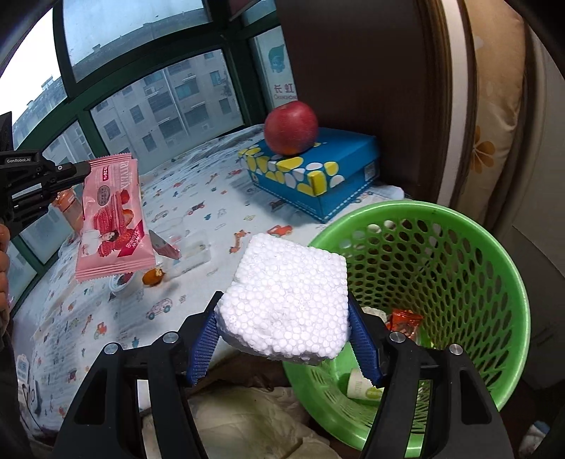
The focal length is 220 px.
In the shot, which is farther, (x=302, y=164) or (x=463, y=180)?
(x=463, y=180)

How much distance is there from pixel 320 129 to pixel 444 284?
0.349m

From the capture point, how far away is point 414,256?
0.909 feet

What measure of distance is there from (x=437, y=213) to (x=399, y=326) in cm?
20.9

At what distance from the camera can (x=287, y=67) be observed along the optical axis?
0.784 meters

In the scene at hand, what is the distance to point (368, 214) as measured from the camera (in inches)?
9.50

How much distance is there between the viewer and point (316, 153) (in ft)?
1.004

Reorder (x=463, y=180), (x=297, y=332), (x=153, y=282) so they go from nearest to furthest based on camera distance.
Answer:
1. (x=297, y=332)
2. (x=153, y=282)
3. (x=463, y=180)

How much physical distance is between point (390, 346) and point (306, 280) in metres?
0.059

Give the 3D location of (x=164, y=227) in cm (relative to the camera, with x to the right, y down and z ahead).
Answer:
(-26.5, -2.9, 43.9)

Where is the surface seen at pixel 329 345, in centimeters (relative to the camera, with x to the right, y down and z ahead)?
(2.3, 5.0, 9.3)

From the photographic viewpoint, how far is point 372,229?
26.0 centimetres

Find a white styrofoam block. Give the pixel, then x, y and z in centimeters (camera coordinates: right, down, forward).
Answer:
[288, 304], at (0.3, 3.1, 10.3)

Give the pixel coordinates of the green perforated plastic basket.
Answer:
(470, 226)

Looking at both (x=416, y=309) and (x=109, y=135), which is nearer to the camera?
(x=416, y=309)

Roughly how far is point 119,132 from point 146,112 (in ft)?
0.402

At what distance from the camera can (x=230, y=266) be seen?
1.015 ft

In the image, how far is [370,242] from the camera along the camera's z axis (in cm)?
26.9

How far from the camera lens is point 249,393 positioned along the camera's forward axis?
12.15 inches
